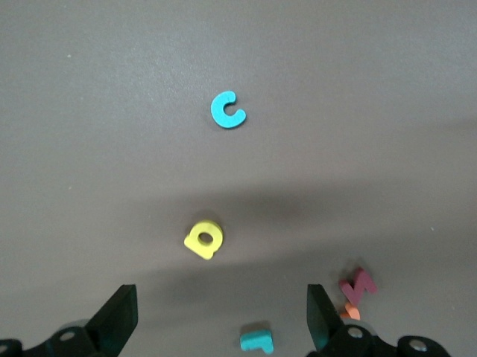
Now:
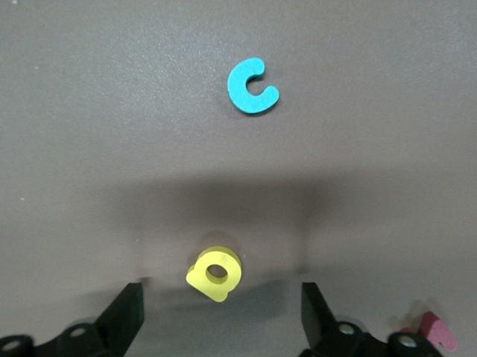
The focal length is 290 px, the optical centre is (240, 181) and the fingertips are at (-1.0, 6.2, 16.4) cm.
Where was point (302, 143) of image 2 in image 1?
[264, 147]
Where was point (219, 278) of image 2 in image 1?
[207, 242]
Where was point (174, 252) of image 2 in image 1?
[175, 224]
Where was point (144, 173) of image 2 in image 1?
[154, 169]
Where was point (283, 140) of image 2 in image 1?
[250, 146]
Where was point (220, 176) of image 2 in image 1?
[207, 171]
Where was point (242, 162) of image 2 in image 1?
[222, 161]
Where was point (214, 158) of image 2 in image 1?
[202, 158]
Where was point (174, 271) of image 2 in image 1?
[175, 238]
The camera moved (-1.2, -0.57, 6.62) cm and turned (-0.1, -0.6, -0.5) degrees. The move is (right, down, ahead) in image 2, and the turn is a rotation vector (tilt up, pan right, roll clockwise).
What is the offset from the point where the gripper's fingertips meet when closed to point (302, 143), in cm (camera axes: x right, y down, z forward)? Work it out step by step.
Same point in image 1: (264, 147)
Lens distortion: small
Corrected for the turn = (264, 147) rotated by (0.1, 0.6, 0.5) degrees = (267, 147)
Shift in x = 267 - 302 = -35 px
Pixels from centre = 267 - 240 = 27 px
Depth = (focal length * move right - pixels from centre * move ahead) / shift = (290 * (-1.2) - 27 * 6.62) / (-35) = (-348 - 178.74) / (-35) = -526.74 / (-35) = 15.0 cm
Right of the camera = (x - centre x) * depth / focal length = (302 - 240) * 15.0 / 290 = 3.2 cm
Down from the camera = (y - centre y) * depth / focal length = (143 - 181) * 15.0 / 290 = -2.0 cm
Offset = (right, down, depth) - fingertips = (3.2, -2.0, 15.0) - (-1.0, 6.2, 16.4) = (4.2, -8.2, -1.4) cm
Between the fingers? no
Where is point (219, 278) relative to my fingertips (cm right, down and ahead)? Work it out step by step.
Same point in image 1: (207, 242)
Lens distortion: small
Corrected for the turn = (207, 242) rotated by (0.1, 0.6, 0.5) degrees = (210, 241)
Shift in y = 241 - 278 = -37 px
Pixels from centre = 241 - 181 = 60 px
Depth = (focal length * move down - pixels from centre * move ahead) / shift = (290 * (-0.57) - 60 * 6.62) / (-37) = (-165.3 - 397.2) / (-37) = -562.5 / (-37) = 15.2 cm
Right of the camera = (x - centre x) * depth / focal length = (219 - 240) * 15.2 / 290 = -1.1 cm
Down from the camera = (y - centre y) * depth / focal length = (278 - 181) * 15.2 / 290 = 5.1 cm
Offset = (right, down, depth) - fingertips = (-1.1, 5.1, 15.2) - (-1.0, 6.2, 16.4) = (-0.1, -1.1, -1.2) cm
Between the fingers? maybe
